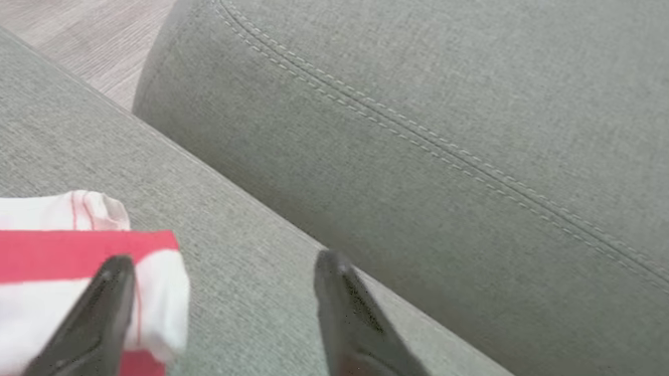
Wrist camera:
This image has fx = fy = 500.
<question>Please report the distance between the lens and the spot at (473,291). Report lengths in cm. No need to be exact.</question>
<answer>32 cm</answer>
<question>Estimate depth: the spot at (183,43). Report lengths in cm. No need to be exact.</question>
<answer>32 cm</answer>
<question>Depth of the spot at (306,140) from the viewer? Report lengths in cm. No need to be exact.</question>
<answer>30 cm</answer>
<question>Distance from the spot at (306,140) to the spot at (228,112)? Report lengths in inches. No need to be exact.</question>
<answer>2 in</answer>
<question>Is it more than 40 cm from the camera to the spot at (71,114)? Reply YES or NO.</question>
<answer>NO</answer>
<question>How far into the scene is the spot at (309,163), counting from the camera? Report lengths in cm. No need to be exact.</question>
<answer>31 cm</answer>
